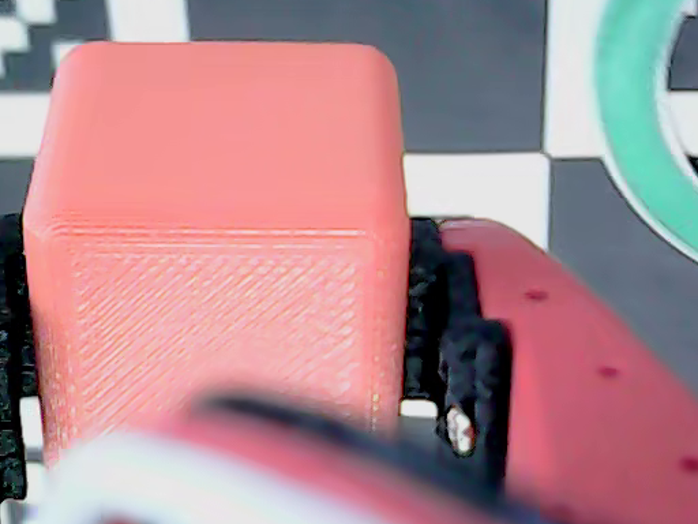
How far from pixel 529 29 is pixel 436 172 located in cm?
3.5

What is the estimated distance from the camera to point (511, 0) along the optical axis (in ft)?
0.544

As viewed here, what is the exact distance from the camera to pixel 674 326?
7.63 inches

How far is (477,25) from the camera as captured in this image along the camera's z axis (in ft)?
0.553

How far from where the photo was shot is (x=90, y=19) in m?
0.179

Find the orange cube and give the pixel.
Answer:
(217, 235)

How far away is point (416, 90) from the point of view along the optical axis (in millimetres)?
176

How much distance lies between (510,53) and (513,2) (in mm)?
10

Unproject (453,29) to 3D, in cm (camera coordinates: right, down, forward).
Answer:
(2.0, -4.5, 17.0)

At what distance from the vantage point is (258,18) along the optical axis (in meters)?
0.174

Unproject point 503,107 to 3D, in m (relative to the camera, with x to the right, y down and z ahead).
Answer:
(0.031, -0.031, 0.176)

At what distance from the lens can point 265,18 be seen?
17.3 cm

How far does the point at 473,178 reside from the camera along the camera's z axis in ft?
0.602
